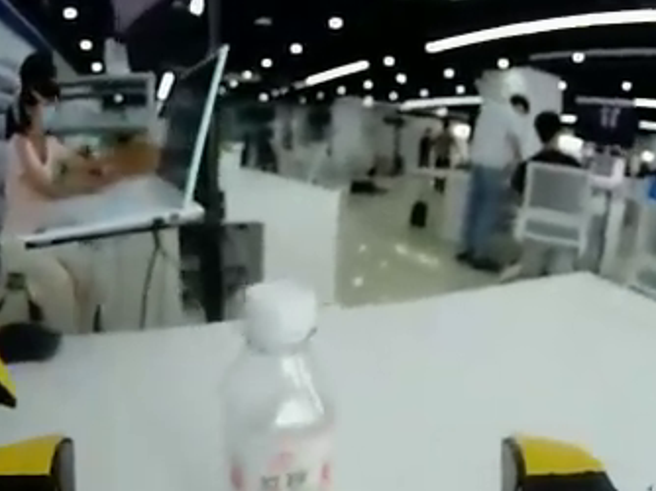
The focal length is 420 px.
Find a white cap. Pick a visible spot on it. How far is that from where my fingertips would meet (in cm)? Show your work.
Where the fingertips would meet: pixel (318, 432), depth: about 12.8 cm
White cap: pixel (281, 309), depth: about 17.3 cm
Forward = object depth - fingertip depth = 17.3 - 12.8 = 4.5 cm
Right of the fingertips: about -1.2 cm
Down from the fingertips: about -3.6 cm
Straight-line distance = sqrt(forward^2 + right^2 + down^2) = sqrt(4.5^2 + (-1.2)^2 + (-3.6)^2) = 5.9 cm
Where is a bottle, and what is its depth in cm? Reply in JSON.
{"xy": [277, 409], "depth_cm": 16.8}
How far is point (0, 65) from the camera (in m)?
2.815
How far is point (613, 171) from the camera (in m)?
2.408
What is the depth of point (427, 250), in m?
3.996
